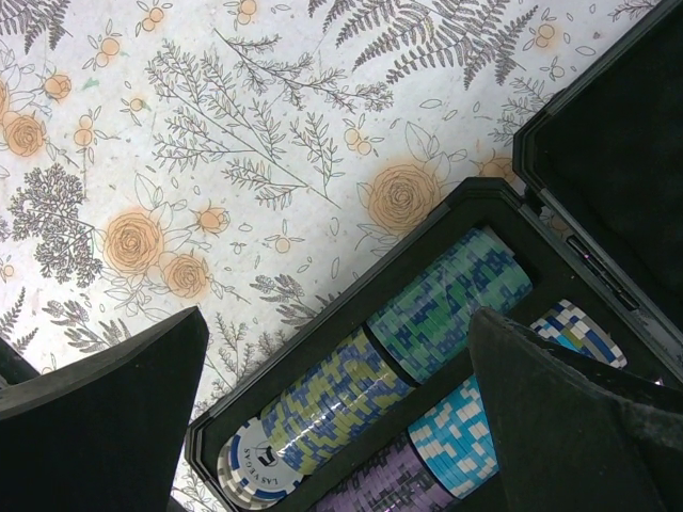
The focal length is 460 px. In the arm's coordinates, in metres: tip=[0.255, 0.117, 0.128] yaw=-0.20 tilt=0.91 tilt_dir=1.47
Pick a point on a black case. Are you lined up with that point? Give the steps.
Black case: pixel (574, 271)
Where the gripper would land if lowered straight down: (359, 303)
Gap right in the picture ≈ 0.099 m
Gap up in the picture ≈ 0.014 m
Picture right, in the arm's axes = (cos(yaw), sin(yaw)) = (cos(-0.20), sin(-0.20)) = (0.980, -0.199)
Picture up, in the arm's axes = (-sin(yaw), cos(yaw)) = (0.199, 0.980)
Move = gap right * picture right + gap up * picture up = 0.099 * (0.980, -0.199) + 0.014 * (0.199, 0.980) = (0.100, -0.006) m
New position = tip + move = (0.255, 0.117) + (0.100, -0.006) = (0.355, 0.111) m
Length of the move = sqrt(0.100^2 + (-0.006)^2) = 0.100 m
Lined up (within 0.02 m)? 0.100 >= 0.02, so no
